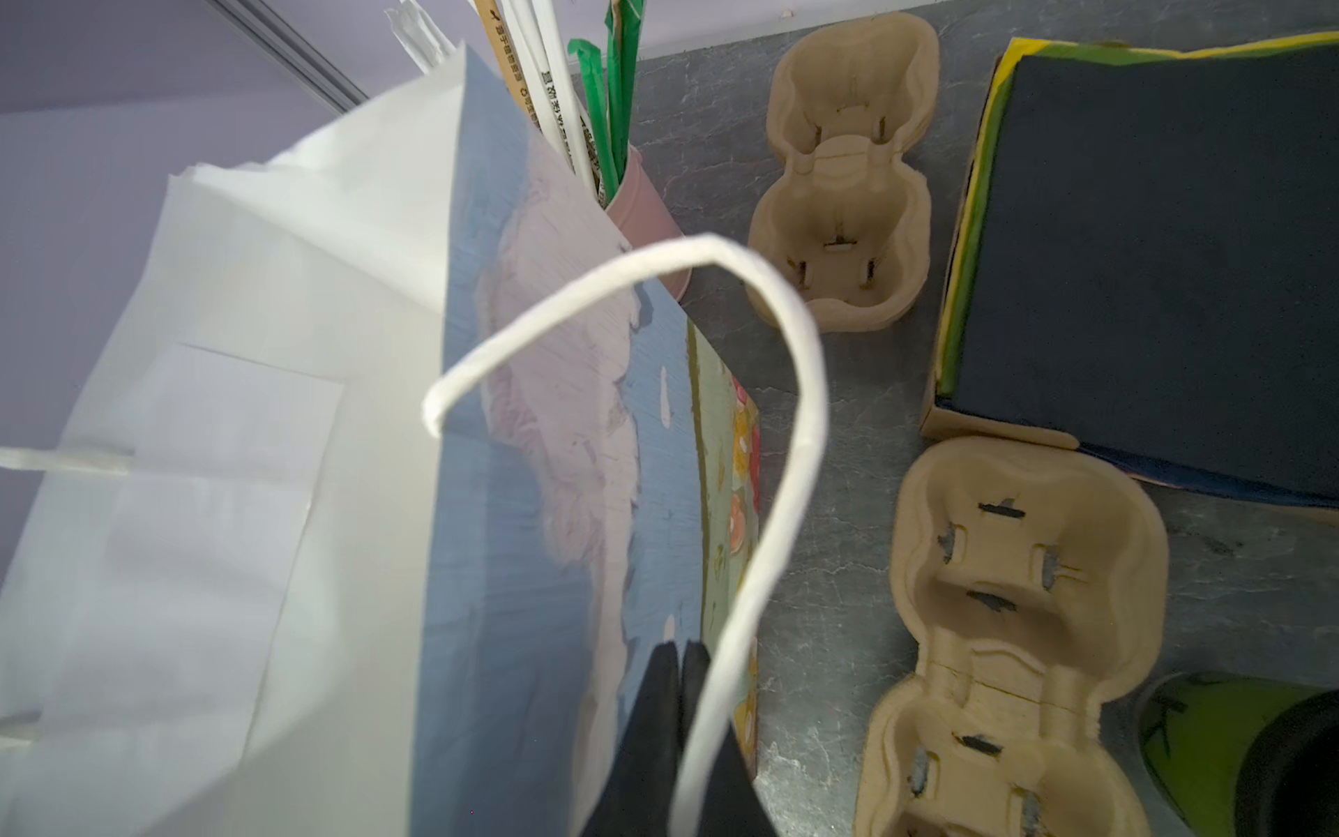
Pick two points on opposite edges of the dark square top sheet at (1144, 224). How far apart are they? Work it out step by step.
True size ≈ 19.5 cm
Endpoints: (1144, 64), (1144, 455)
Size in the image = 455 - 64 = 391 px
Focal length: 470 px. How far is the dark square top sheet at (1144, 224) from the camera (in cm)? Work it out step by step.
Depth = focal length · true size / size in the image = 470 · 19.5 / 391 = 23.4 cm
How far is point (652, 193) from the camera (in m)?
0.318
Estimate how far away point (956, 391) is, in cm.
23.7
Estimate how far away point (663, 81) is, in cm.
45.0
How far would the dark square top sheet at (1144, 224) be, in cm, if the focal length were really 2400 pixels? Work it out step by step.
Depth = focal length · true size / size in the image = 2400 · 19.5 / 391 = 119.7 cm
